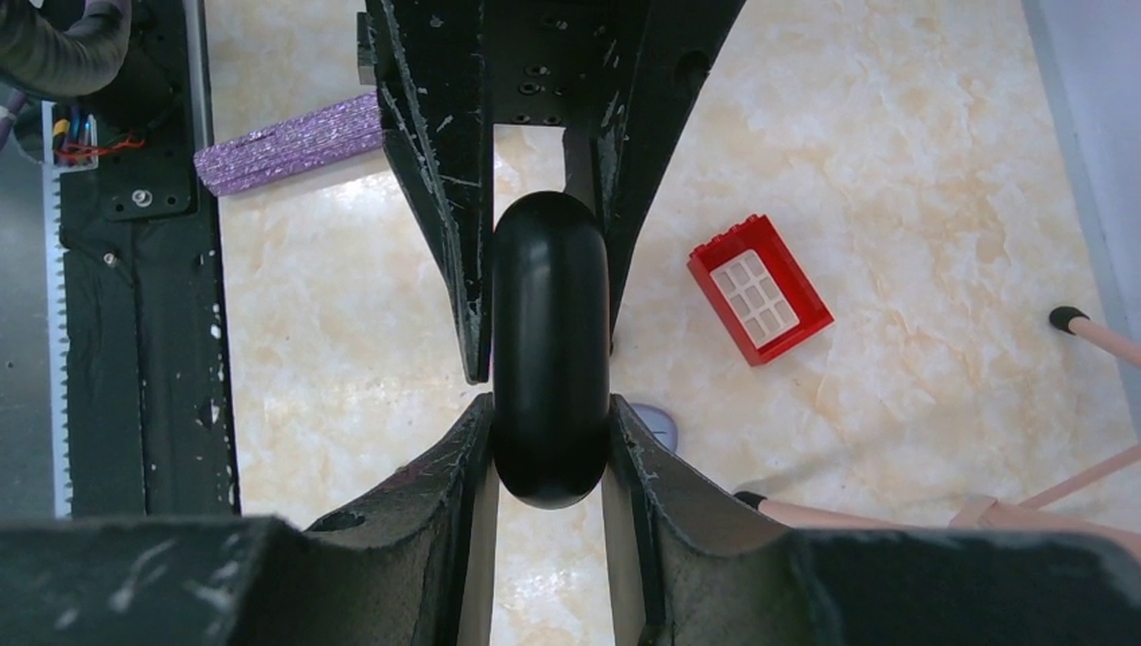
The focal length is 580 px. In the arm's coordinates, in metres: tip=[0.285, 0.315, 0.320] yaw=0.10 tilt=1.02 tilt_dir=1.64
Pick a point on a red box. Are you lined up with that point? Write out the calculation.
Red box: at (758, 290)
Spot straight below the gripper: (555, 407)
Gap right in the picture ≈ 0.173 m
Gap up in the picture ≈ 0.099 m
Picture right, in the arm's axes = (cos(yaw), sin(yaw)) = (cos(0.10), sin(0.10)) = (0.995, 0.100)
Picture up, in the arm's axes = (-sin(yaw), cos(yaw)) = (-0.100, 0.995)
Move = gap right × picture right + gap up × picture up = 0.173 × (0.995, 0.100) + 0.099 × (-0.100, 0.995) = (0.162, 0.116) m
Target = tip + move = (0.285, 0.315) + (0.162, 0.116) = (0.447, 0.431) m
Length of the move = √(0.162² + 0.116²) = 0.199 m
Lined up (within 0.02 m)? 0.199 ≥ 0.02, so no
